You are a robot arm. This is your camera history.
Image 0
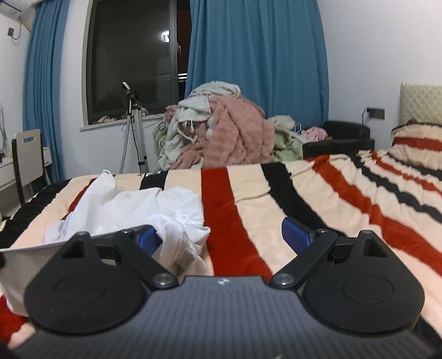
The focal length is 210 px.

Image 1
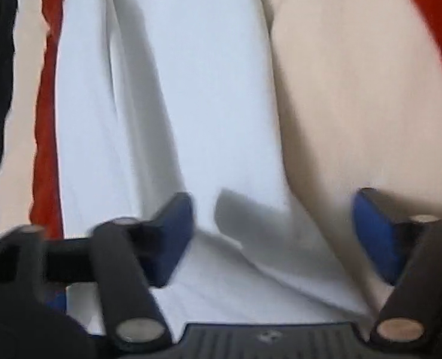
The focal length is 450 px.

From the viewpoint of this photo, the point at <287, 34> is 17.6 cm away.
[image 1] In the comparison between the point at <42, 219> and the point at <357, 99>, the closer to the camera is the point at <357, 99>.
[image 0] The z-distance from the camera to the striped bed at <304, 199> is 51.7 cm.
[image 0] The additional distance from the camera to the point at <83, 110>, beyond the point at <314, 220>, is 106.9 cm.
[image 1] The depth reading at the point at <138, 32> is 24.4 cm.
